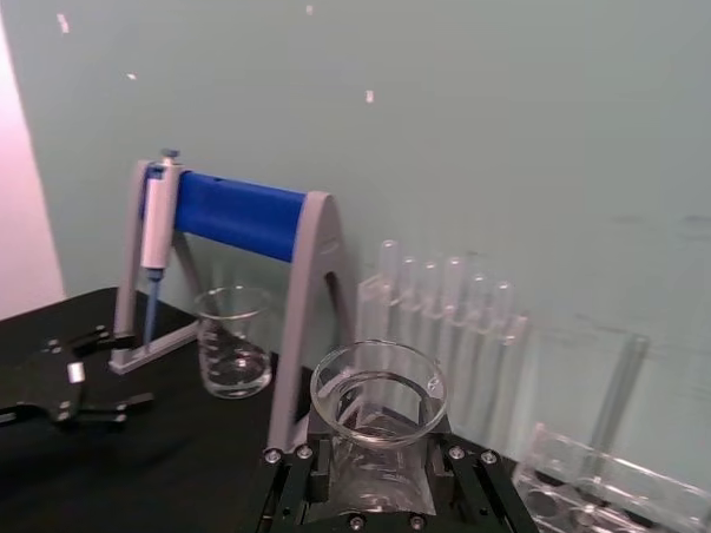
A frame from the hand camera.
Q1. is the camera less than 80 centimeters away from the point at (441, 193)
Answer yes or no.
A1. Yes

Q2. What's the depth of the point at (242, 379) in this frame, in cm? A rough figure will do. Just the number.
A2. 57

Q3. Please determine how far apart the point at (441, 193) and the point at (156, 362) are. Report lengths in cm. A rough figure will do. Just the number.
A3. 45

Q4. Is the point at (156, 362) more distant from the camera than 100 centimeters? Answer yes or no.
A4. No

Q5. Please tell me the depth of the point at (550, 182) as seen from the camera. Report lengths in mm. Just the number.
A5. 396

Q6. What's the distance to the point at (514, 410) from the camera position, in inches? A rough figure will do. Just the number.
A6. 19

